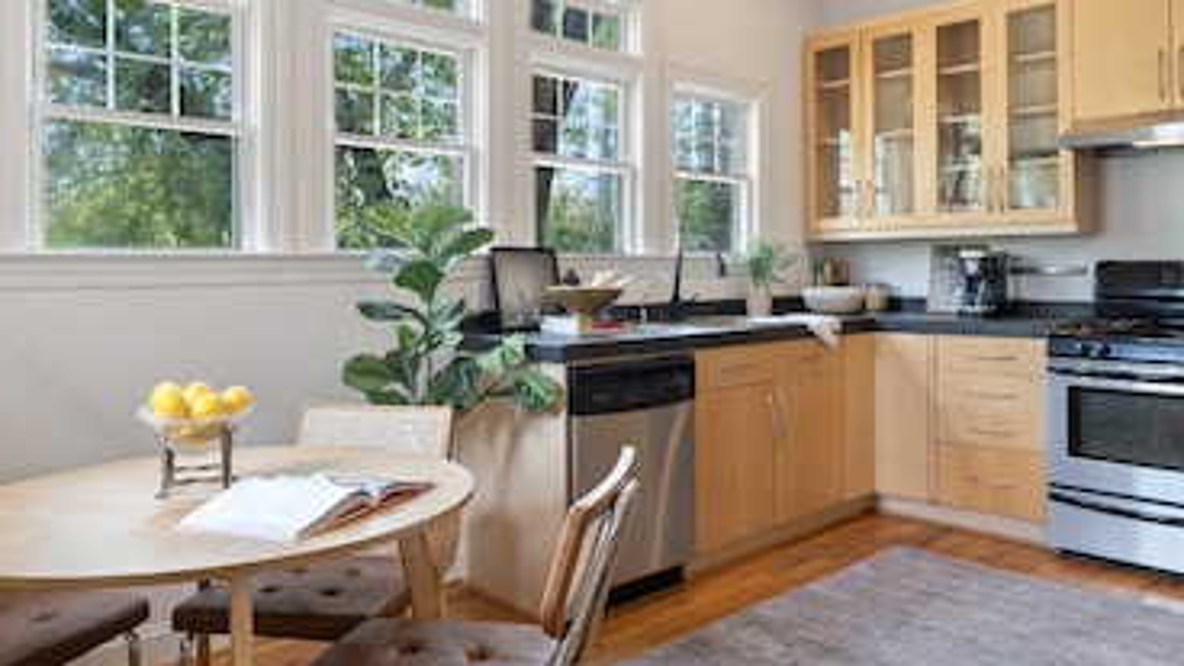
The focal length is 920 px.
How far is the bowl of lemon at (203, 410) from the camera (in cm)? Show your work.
Edge pixels: (142, 409), (251, 408)
Physical size ≈ 20.7 cm
Apparent size = √((251 - 142)² + (409 - 408)²) = 109 px
Distance = focal length · physical size / apparent size = 920 · 20.7 / 109 = 174.7 cm
